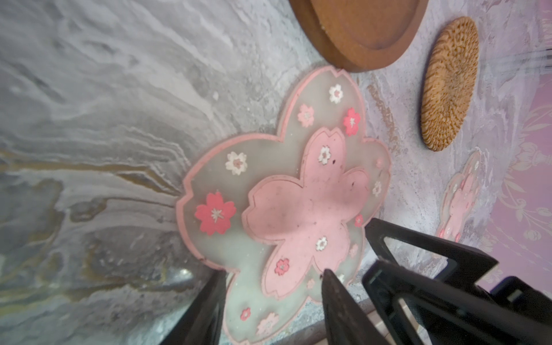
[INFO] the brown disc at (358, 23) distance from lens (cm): 9.6
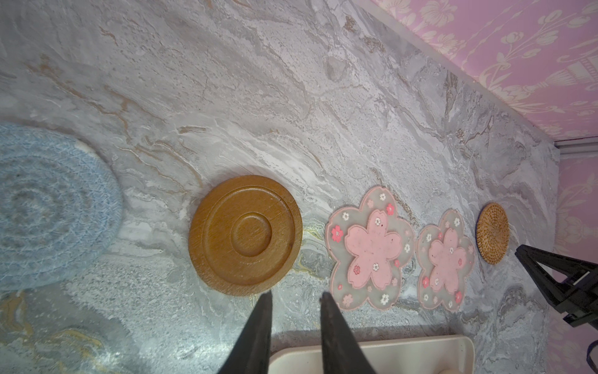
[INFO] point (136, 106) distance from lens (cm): 17.7
